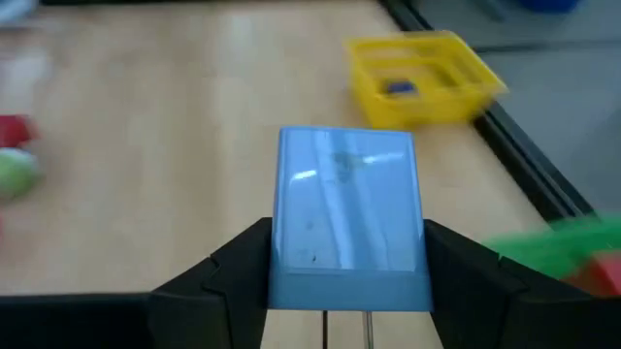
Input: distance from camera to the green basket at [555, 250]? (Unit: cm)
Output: 23.2cm.
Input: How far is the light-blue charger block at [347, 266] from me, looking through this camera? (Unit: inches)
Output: 3.2in.
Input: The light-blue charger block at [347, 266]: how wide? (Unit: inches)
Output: Roughly 1.7in.
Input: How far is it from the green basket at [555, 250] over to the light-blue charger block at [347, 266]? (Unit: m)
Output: They're about 0.232m apart.
